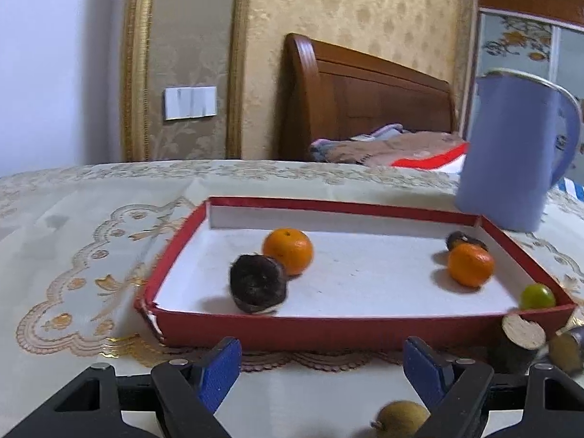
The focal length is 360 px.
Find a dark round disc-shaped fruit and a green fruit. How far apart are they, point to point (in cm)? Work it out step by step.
Dark round disc-shaped fruit: pixel (258, 278), depth ≈ 23.7 cm
Green fruit: pixel (537, 296), depth ≈ 25.7 cm
Offset across the image ≈ 22.1 cm
Depth offset = 25.7 - 23.7 = 2.0 cm
Total distance = sqrt(offset across the image^2 + depth offset^2) = sqrt(22.1^2 + 2.0^2) = 22.2 cm
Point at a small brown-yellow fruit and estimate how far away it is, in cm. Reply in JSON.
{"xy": [396, 423], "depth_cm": 15.2}
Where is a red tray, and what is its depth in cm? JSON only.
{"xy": [378, 285], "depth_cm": 30.1}
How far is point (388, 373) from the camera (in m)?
0.213
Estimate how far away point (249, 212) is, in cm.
36.4
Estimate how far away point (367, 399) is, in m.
0.192
